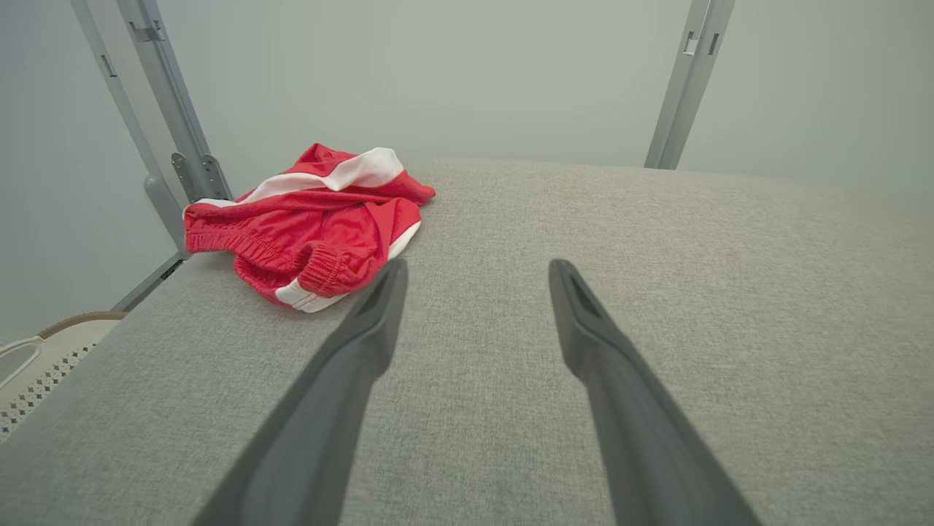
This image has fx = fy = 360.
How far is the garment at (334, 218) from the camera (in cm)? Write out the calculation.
True size ≈ 15.7 cm
Endpoints: (235, 267), (414, 180)
Apparent size = √((414 - 235)² + (267 - 180)²) = 199 px
Distance = focal length · true size / apparent size = 360 · 15.7 / 199 = 28.4 cm
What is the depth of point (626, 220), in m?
0.320
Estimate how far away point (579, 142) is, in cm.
72.9
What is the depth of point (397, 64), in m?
0.665
